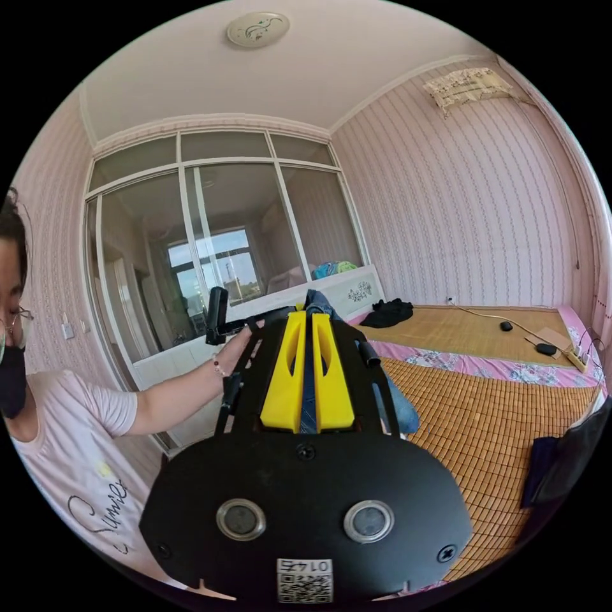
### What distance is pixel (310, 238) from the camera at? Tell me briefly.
2.18 metres or so.

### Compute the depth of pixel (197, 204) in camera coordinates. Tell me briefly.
About 1.41 metres from the camera.

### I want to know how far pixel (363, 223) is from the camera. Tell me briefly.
Estimated at 2.27 metres.

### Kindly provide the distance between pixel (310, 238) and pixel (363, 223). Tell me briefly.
0.82 metres

